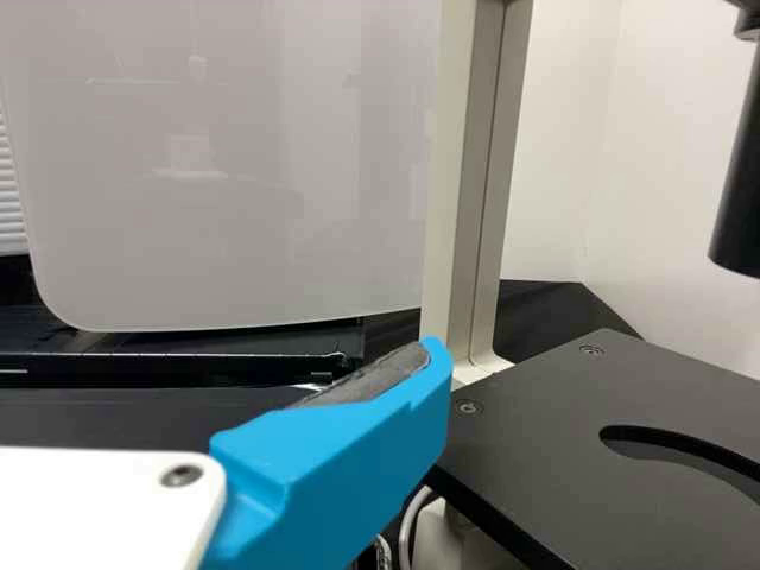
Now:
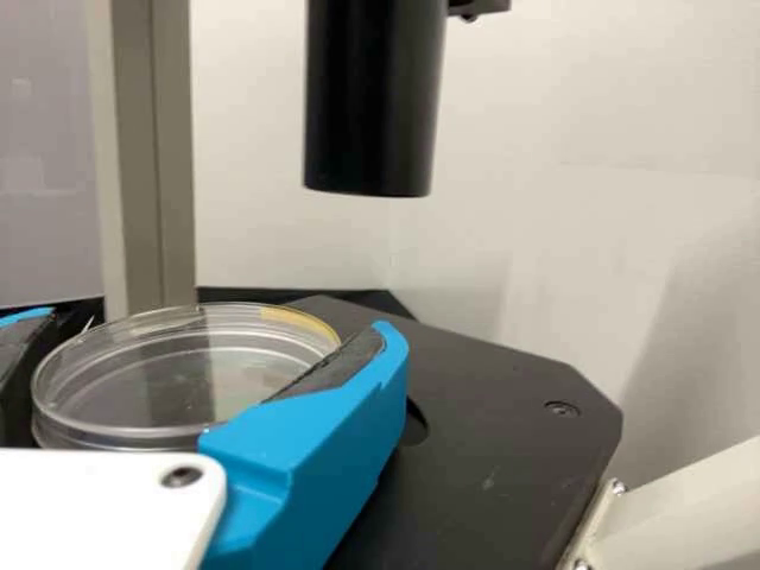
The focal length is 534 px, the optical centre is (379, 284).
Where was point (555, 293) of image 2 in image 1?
out of view
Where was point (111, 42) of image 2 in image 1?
[461, 122]
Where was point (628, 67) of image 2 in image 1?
out of view
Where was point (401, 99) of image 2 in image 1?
out of view
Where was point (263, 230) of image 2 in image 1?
hidden
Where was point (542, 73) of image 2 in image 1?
out of view
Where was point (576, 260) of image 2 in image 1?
out of view
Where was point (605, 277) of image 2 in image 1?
out of view
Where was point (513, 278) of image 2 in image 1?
out of view
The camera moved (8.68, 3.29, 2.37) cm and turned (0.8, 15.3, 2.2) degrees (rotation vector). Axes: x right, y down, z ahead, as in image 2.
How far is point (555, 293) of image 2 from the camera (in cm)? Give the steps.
Match in image 1: out of view, so can't triangulate
Depth ≈ 46.5 cm
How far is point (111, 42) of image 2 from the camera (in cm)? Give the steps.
Match in image 1: (461, 122)
Lens distortion: small
With the camera's turn undone = (461, 122) rotated by (-0.8, -15.3, -2.2) degrees = (311, 130)
Parallax in x = 311 - 111 = 200 px
Pixels from centre = 311 - 379 = -68 px
Depth = (focal length * move right - pixels from centre * move ahead) / parallax = (534 * 8.68 - (-68) * 2.37) / 200 = (4635.12 - (-161.16)) / 200 = 4796.28 / 200 = 24.0 cm
